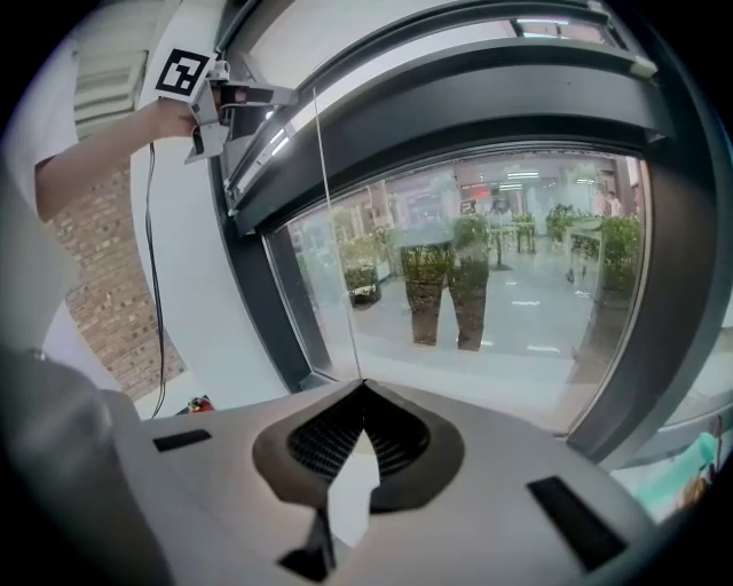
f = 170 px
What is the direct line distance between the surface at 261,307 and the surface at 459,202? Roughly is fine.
59 cm.

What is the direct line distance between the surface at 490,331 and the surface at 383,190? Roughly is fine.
32 cm.

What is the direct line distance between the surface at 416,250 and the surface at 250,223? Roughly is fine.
41 cm.

